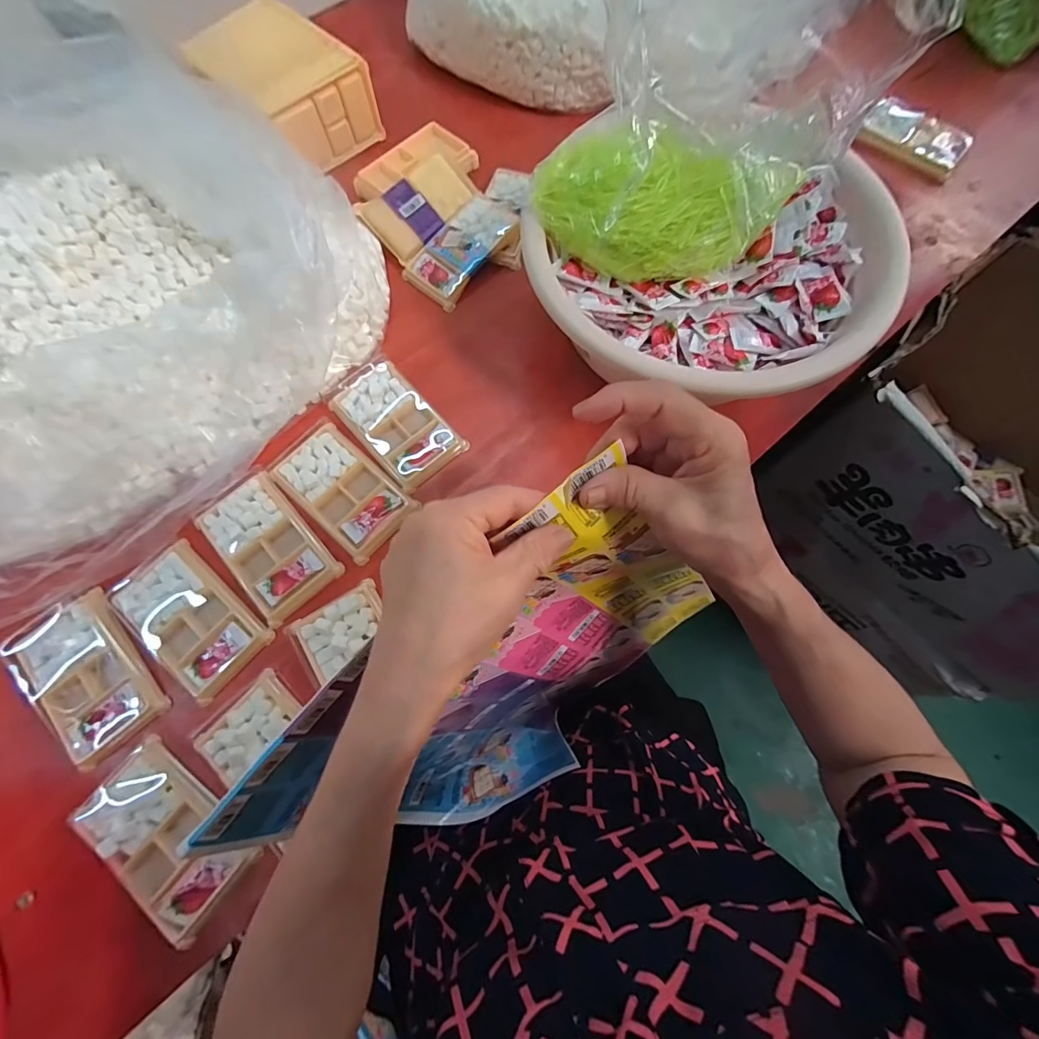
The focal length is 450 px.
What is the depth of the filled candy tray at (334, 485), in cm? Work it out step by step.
Endpoints: (296, 446), (390, 537)
Actual span ~ 12.8 cm
Span in pixels = sqrt((390 - 296)**2 + (537 - 446)**2) = 131 px
Distance = focal length * actual span / span in pixels = 450 * 12.8 / 131 = 44.0 cm
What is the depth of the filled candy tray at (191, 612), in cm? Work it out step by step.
Endpoints: (138, 568), (238, 672)
Actual span ~ 12.9 cm
Span in pixels = sqrt((238 - 138)**2 + (672 - 568)**2) = 144 px
Distance = focal length * actual span / span in pixels = 450 * 12.9 / 144 = 40.3 cm
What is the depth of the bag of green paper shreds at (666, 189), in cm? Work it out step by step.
Endpoints: (538, 166), (763, 233)
Actual span ~ 20.9 cm
Span in pixels = sqrt((763 - 538)**2 + (233 - 166)**2) = 235 px
Distance = focal length * actual span / span in pixels = 450 * 20.9 / 235 = 40.0 cm
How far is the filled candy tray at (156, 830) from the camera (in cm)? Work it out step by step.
Endpoints: (104, 780), (220, 899)
Actual span ~ 12.9 cm
Span in pixels = sqrt((220 - 104)**2 + (899 - 780)**2) = 166 px
Distance = focal length * actual span / span in pixels = 450 * 12.9 / 166 = 35.0 cm
